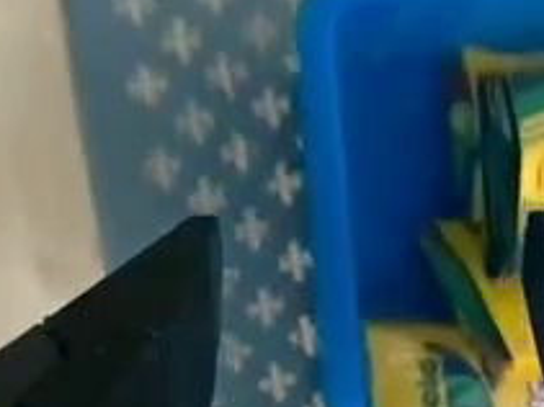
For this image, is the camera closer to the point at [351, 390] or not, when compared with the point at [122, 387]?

no

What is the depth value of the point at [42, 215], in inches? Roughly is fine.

about 12 inches

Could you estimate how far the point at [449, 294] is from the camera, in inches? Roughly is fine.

about 6 inches

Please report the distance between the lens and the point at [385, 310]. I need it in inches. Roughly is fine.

about 7 inches

